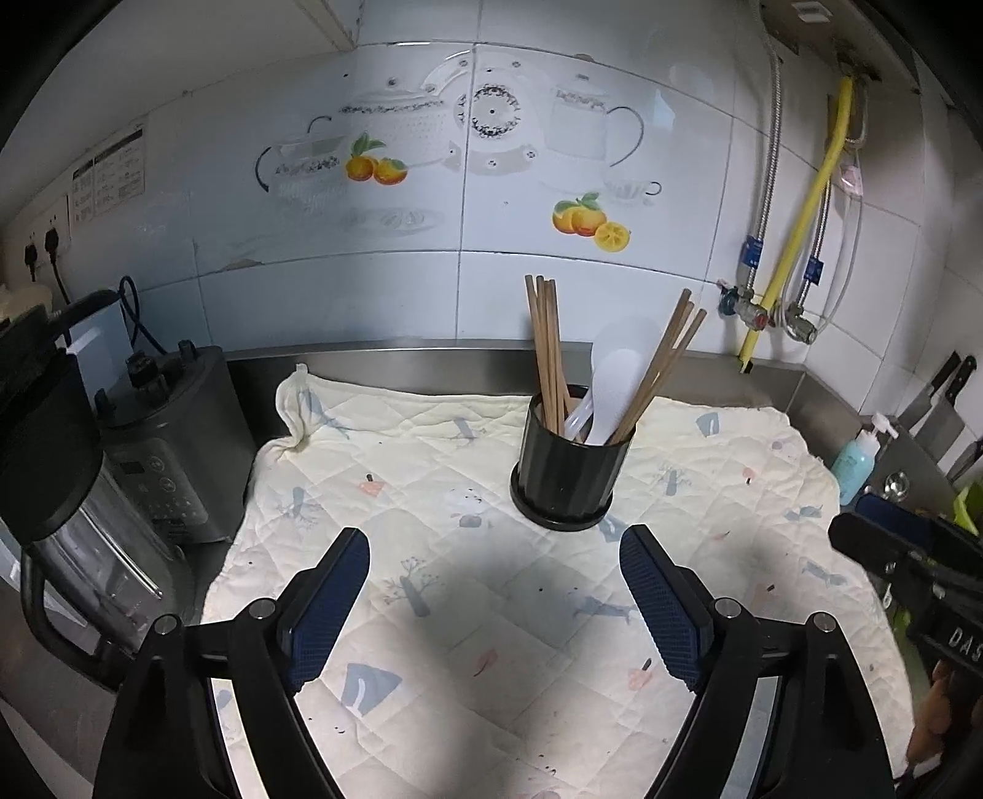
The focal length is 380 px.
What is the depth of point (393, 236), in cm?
36.2
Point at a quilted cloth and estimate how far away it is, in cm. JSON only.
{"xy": [493, 661], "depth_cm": 25.7}
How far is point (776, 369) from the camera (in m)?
0.516
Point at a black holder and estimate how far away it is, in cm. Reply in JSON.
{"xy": [561, 484], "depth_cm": 34.0}
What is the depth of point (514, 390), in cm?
47.0
